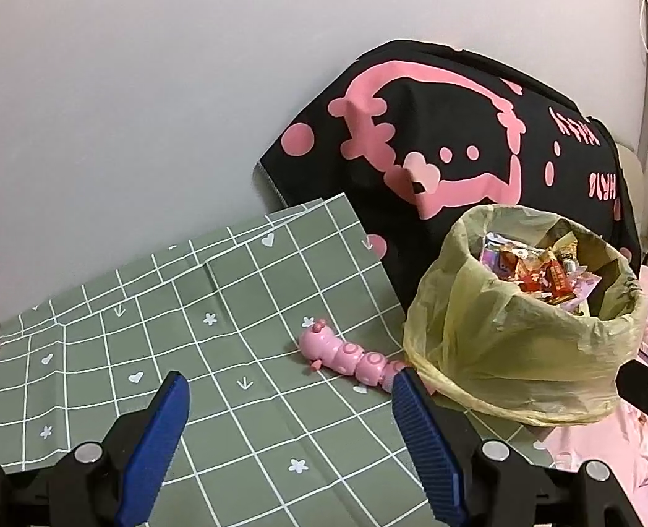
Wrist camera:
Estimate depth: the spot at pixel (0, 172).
approximately 28.8 centimeters
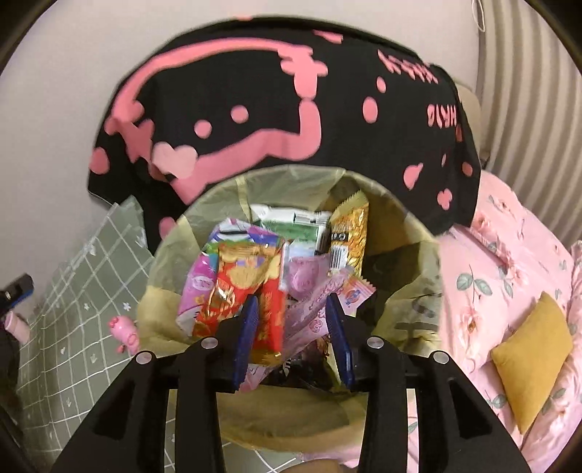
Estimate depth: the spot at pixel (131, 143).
approximately 21.9 centimeters
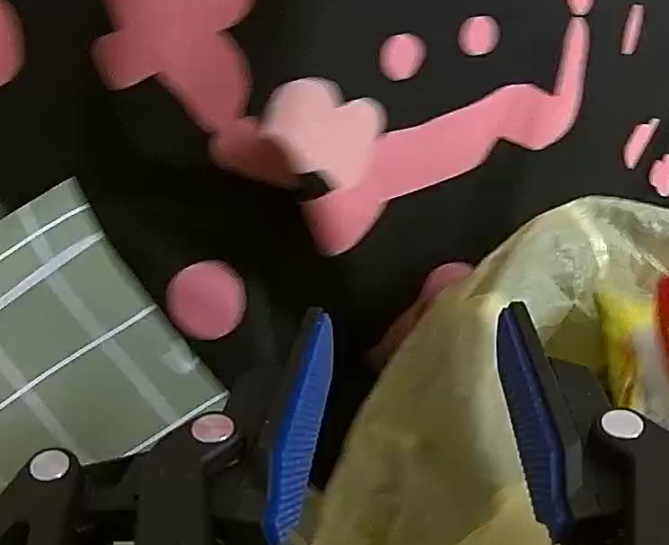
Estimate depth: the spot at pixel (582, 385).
approximately 8.6 centimeters
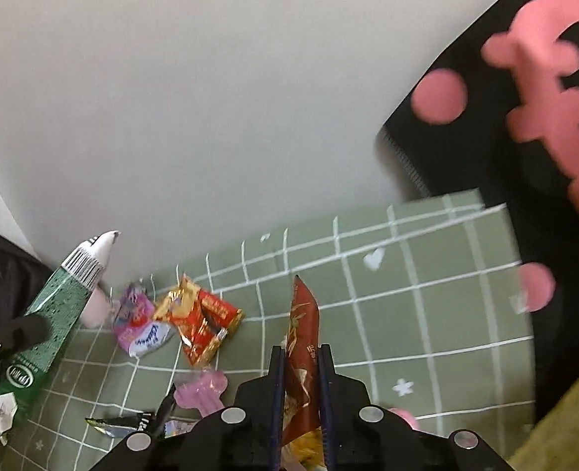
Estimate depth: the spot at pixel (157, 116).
approximately 24.8 centimeters
